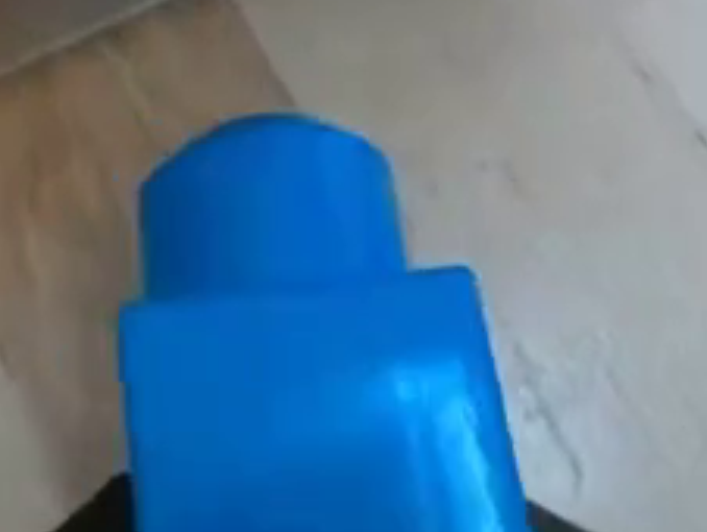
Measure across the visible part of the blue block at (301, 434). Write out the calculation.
Physical span ≈ 3.2 cm
Edge pixels: (128, 458), (504, 407)
Span in the image = √((504 − 128)² + (458 − 407)²) = 379 px
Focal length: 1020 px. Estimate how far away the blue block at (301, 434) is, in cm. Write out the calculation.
Depth = focal length × physical span ÷ span in the image = 1020 × 3.2 ÷ 379 = 8.6 cm
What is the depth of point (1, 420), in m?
0.11
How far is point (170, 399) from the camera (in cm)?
8.6
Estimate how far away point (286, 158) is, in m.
0.10
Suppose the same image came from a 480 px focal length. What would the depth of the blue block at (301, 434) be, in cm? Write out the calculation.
Depth = focal length × physical span ÷ span in the image = 480 × 3.2 ÷ 379 = 4.1 cm
